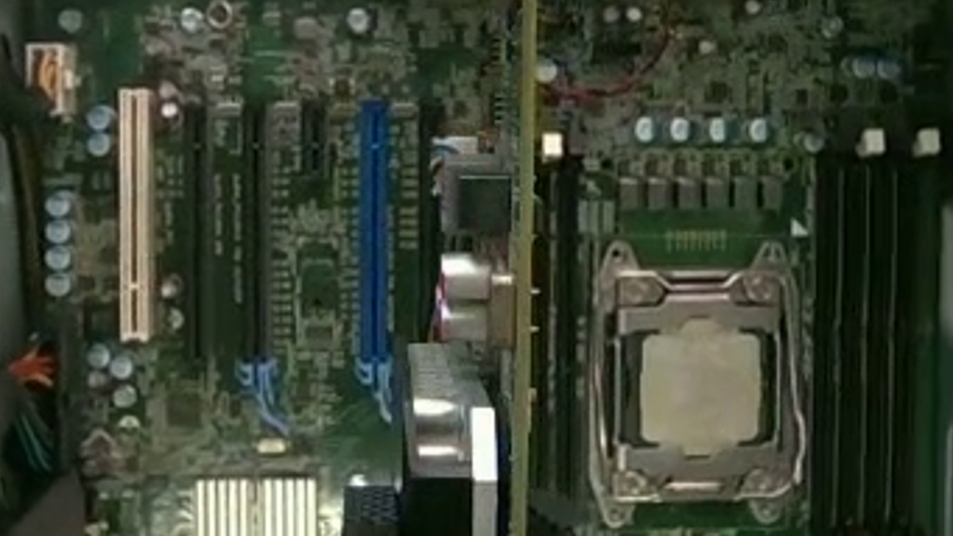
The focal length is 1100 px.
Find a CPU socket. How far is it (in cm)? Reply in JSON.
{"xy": [700, 383], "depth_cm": 39.0}
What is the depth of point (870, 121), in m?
0.40
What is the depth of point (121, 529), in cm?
38.8
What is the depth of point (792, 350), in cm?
39.5
